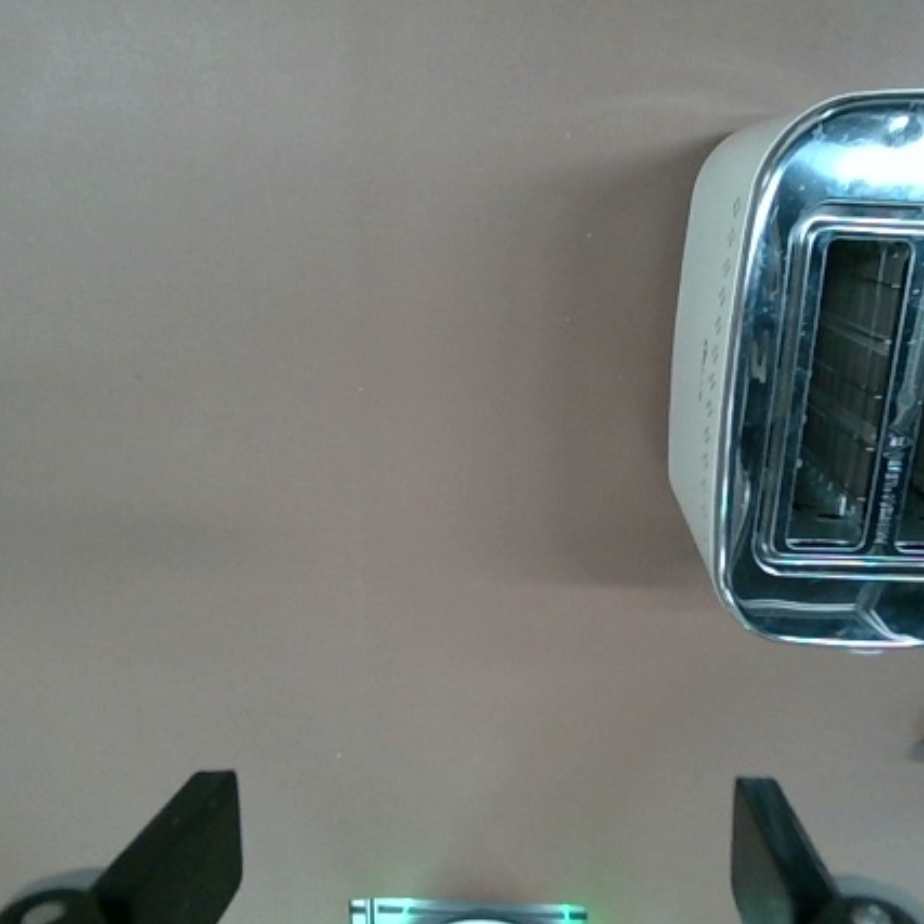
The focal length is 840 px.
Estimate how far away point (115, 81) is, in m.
0.483
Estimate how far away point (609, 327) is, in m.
0.533
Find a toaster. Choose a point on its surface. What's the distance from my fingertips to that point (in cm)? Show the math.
Where the fingertips would meet: pixel (493, 795), depth ≈ 16.4 cm
Toaster: pixel (890, 401), depth ≈ 37.9 cm
Ahead = object depth - fingertip depth = 37.9 - 16.4 = 21.5 cm
Right of the fingertips ≈ 16.6 cm
Down from the fingertips ≈ -10.0 cm
Straight-line distance = √(ahead² + right² + down²) = √(21.5² + 16.6² + (-10.0)²) = 28.9 cm
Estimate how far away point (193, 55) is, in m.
0.479
